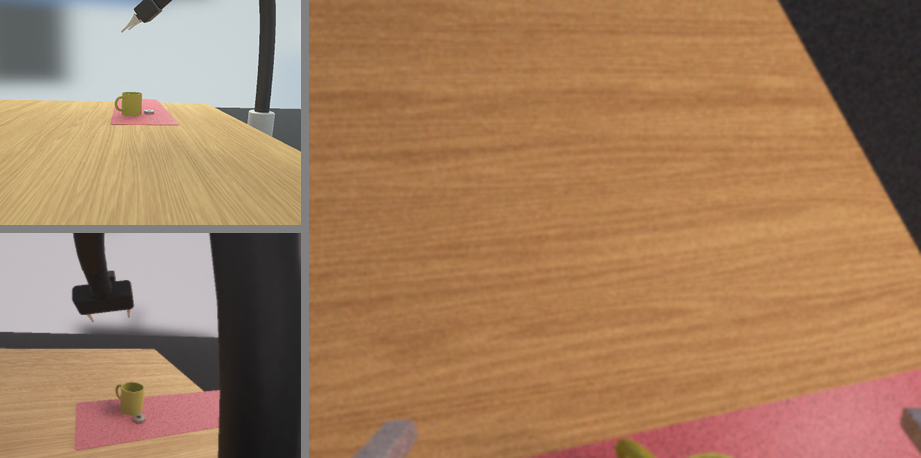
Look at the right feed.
the point at (880, 73)/the point at (670, 371) closer to camera ... The point at (670, 371)
estimated depth of the point at (597, 328) ... 0.406 m
depth at the point at (473, 73) ... 0.564 m
the point at (412, 184) depth value ... 0.468 m
the point at (336, 38) / the point at (880, 73) distance ... 1.912 m
3D distance between the point at (412, 184) and the point at (473, 73) ... 0.166 m
the point at (336, 38) distance from viewpoint ... 0.567 m
